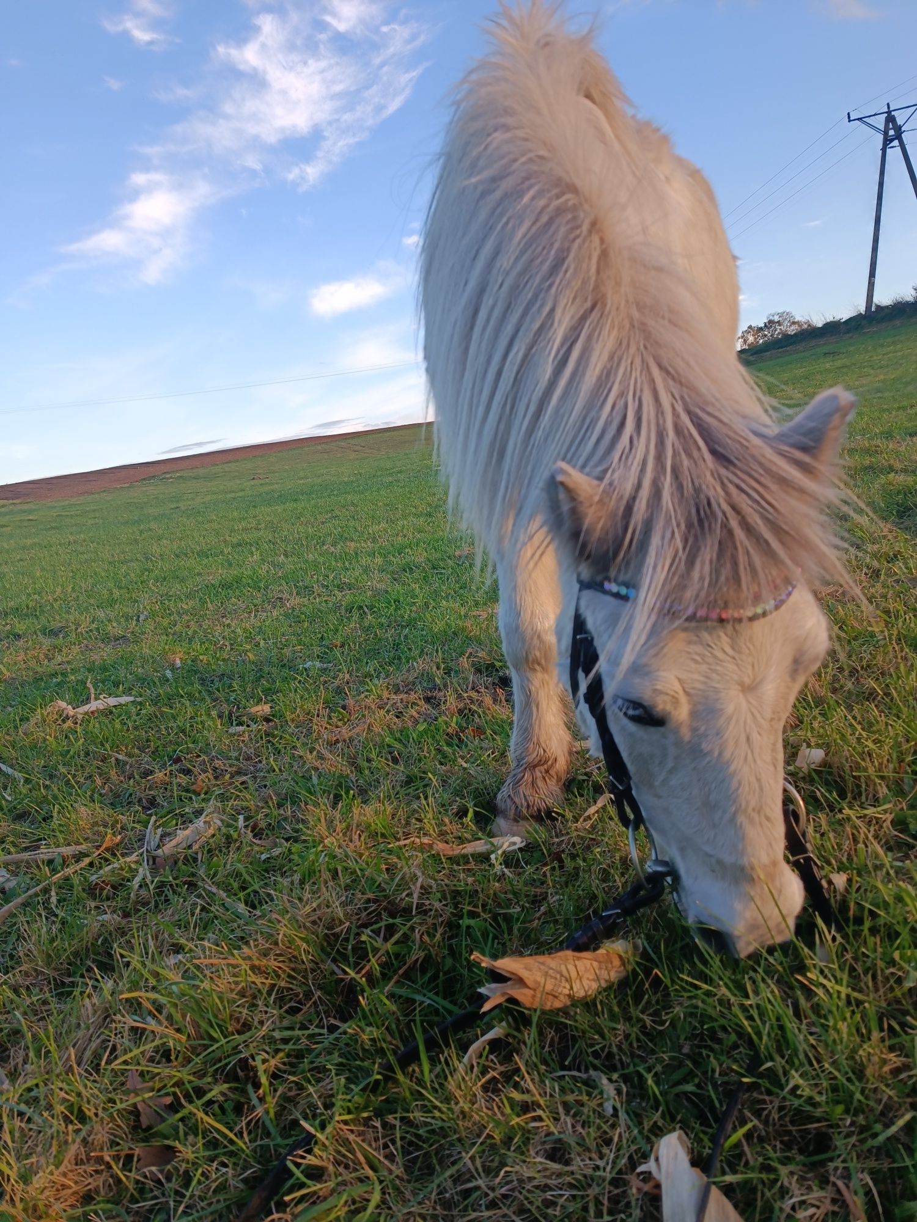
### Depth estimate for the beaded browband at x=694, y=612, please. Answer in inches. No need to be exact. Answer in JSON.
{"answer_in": 32}

